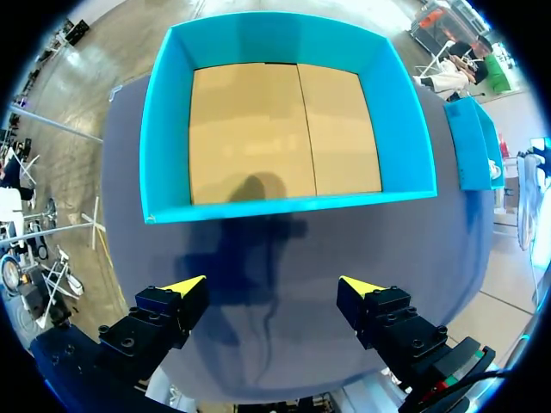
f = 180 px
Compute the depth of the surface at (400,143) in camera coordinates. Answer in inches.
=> 9.5 inches.
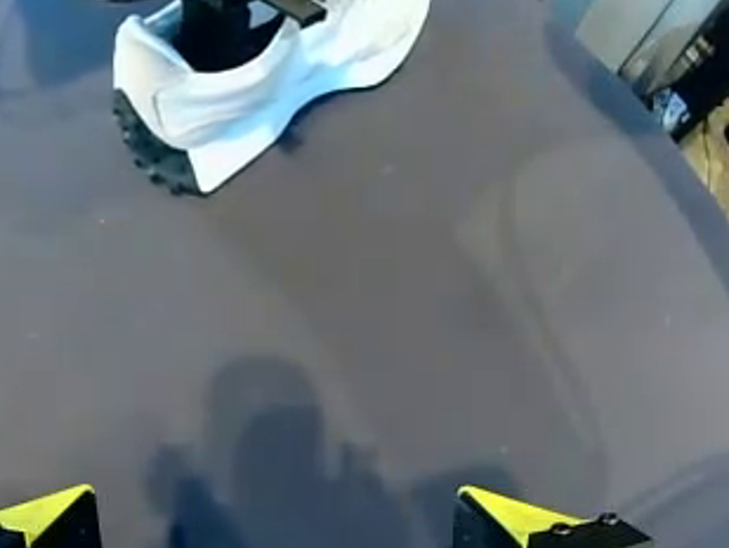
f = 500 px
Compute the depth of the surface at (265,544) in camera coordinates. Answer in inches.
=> 9.8 inches.
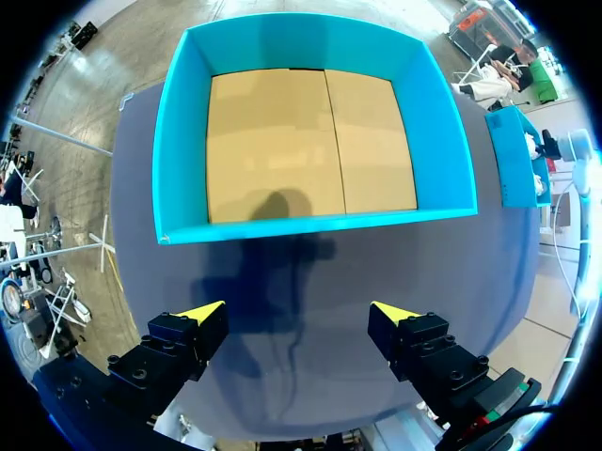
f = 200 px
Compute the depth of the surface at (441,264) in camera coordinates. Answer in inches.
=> 13.3 inches.
